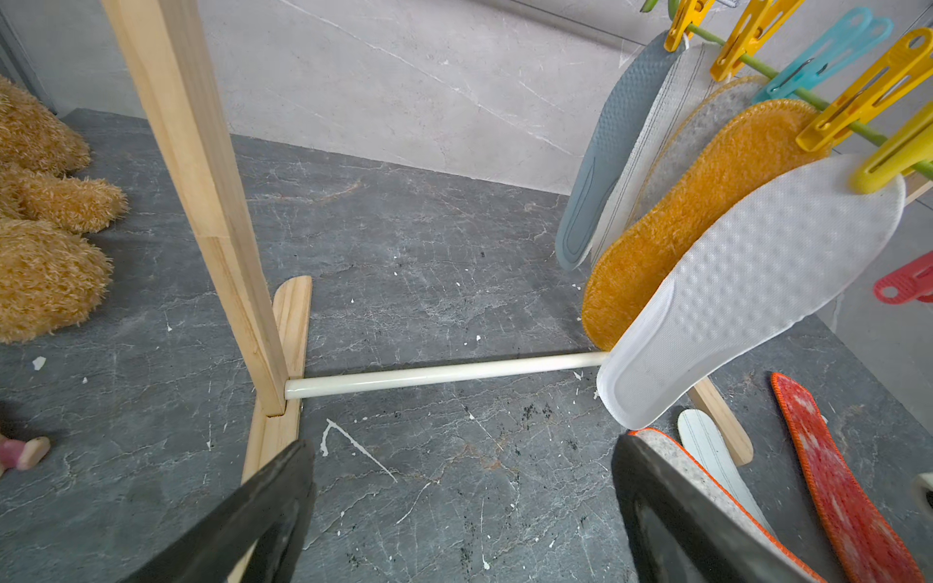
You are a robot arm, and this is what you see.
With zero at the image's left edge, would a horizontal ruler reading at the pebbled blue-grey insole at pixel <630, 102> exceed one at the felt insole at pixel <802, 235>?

no

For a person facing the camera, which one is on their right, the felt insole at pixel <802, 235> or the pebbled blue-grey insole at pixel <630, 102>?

the pebbled blue-grey insole

